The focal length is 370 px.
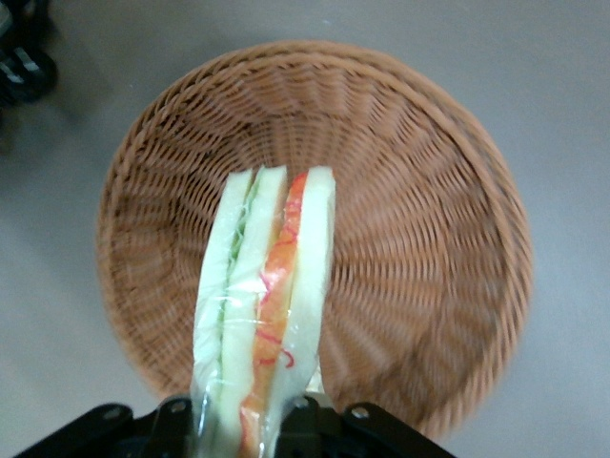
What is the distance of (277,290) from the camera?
0.404ft

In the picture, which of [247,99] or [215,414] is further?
[247,99]

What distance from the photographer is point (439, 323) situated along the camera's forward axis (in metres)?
0.27

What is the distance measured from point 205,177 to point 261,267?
178 millimetres

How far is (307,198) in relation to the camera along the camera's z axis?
0.455 ft

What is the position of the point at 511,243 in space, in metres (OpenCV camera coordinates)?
(0.117, 0.006, 0.212)

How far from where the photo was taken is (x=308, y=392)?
0.402ft

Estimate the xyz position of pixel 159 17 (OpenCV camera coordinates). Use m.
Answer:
(-0.114, -0.166, 0.282)

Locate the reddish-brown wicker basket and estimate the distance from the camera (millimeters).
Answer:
(429,239), 263 millimeters

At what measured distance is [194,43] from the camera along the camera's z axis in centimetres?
28.1

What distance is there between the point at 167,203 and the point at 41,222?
5.65 inches

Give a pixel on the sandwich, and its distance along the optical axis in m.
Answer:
(267, 304), 0.121 m

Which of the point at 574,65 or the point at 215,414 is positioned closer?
the point at 215,414

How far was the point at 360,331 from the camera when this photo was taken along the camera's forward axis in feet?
0.94

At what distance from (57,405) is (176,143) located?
1.006 feet

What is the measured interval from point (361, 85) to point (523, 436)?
0.29 m

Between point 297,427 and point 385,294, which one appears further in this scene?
point 385,294

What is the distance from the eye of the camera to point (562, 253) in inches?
10.18

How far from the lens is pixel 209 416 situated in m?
0.11
